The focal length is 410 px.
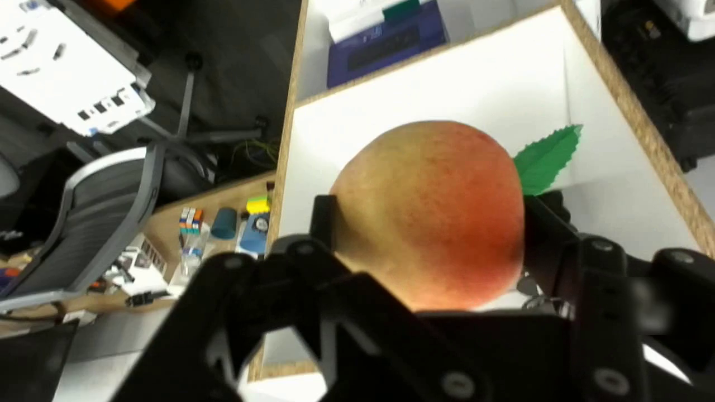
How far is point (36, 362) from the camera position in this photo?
1934mm

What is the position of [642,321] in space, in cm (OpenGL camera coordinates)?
(7.9, -3.3, -11.5)

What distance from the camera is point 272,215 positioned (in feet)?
1.198

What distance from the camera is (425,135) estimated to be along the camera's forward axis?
15.2 centimetres

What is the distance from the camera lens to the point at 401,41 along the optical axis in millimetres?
497

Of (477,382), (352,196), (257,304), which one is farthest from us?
(352,196)

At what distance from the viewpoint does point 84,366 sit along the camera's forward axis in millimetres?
2131

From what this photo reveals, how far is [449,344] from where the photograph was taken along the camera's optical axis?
74 millimetres

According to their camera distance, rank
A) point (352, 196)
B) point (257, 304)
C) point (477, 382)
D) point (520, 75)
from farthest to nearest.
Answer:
1. point (520, 75)
2. point (352, 196)
3. point (257, 304)
4. point (477, 382)

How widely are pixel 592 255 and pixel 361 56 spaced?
436 millimetres

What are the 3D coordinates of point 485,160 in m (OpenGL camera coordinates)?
(0.045, 0.015, -0.146)

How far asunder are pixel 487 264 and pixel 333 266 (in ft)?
0.189

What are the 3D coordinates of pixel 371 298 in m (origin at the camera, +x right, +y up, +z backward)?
(0.003, -0.021, -0.089)

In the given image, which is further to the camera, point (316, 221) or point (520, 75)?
point (520, 75)

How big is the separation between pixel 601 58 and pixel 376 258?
309 mm

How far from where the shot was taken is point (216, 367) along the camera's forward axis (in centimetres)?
8.1

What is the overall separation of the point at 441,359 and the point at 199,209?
114.7cm

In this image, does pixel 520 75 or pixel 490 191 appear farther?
pixel 520 75

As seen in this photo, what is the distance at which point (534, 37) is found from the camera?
384mm

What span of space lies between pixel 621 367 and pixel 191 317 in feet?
0.273

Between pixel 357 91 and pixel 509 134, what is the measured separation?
0.623 feet

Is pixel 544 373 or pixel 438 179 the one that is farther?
pixel 438 179

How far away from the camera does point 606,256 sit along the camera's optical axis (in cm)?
11.5
